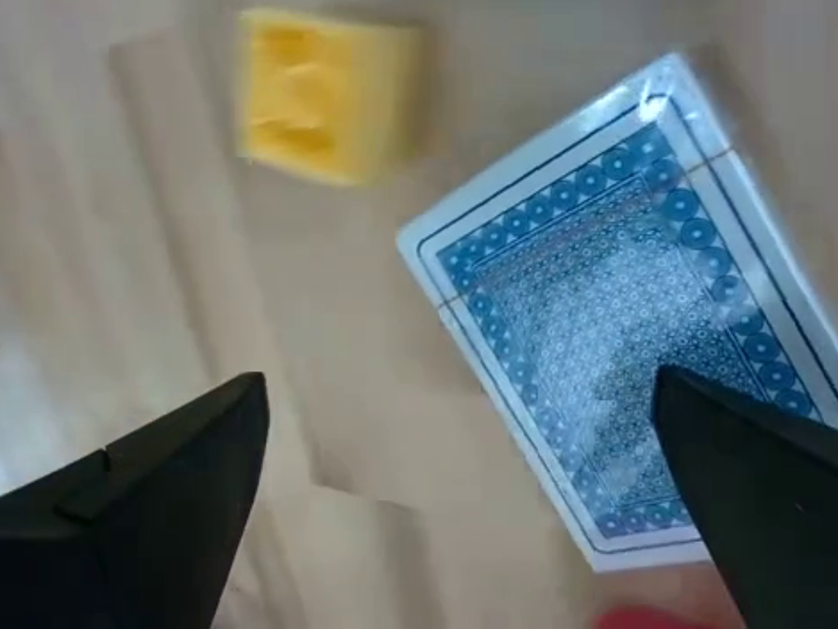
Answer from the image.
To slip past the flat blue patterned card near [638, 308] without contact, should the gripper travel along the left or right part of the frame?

left

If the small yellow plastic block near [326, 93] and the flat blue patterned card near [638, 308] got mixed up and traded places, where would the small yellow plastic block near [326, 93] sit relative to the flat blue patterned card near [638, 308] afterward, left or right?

right

